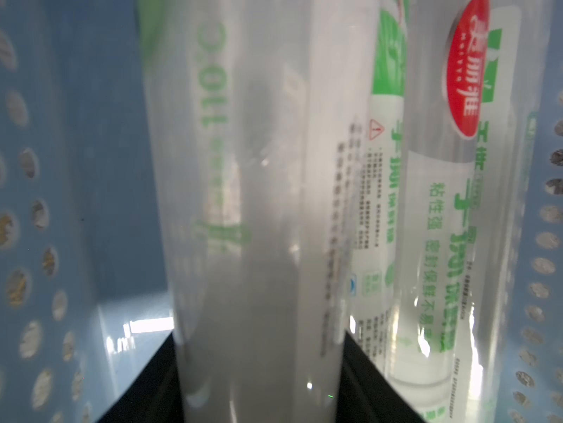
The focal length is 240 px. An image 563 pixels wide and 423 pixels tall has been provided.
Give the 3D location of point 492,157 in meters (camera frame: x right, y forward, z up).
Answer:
(0.102, 0.124, 0.025)

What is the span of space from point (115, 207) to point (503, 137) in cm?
18.1

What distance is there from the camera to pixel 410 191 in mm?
109

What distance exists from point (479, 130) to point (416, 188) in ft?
0.154

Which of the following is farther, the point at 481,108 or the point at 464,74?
the point at 481,108

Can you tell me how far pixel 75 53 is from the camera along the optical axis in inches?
3.01

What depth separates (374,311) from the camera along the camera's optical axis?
10.2 centimetres

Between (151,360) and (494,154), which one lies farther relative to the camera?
(494,154)

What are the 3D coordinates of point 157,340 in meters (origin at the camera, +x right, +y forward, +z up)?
(-0.061, 0.113, -0.059)

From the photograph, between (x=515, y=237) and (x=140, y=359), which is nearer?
(x=140, y=359)

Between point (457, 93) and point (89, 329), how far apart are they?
180 millimetres

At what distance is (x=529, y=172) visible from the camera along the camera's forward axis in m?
0.133

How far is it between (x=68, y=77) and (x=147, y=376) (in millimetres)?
98

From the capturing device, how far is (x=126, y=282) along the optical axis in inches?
3.98

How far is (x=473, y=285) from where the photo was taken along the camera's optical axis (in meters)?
0.140

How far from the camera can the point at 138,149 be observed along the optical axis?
0.093 meters

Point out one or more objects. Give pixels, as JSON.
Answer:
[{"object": "plastic wrap roll", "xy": [256, 219]}]

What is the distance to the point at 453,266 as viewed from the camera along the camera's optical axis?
4.52 inches
